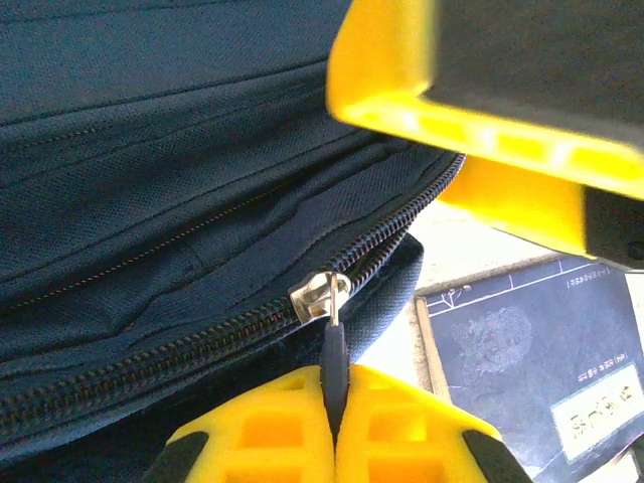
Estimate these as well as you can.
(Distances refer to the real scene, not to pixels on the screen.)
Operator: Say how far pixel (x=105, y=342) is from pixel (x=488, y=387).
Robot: I'd say 20.0 centimeters.
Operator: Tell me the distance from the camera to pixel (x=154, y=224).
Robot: Pixel (x=154, y=224) sits about 10.9 centimeters away.
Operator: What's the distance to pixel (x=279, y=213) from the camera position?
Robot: The depth is 12.4 centimeters.
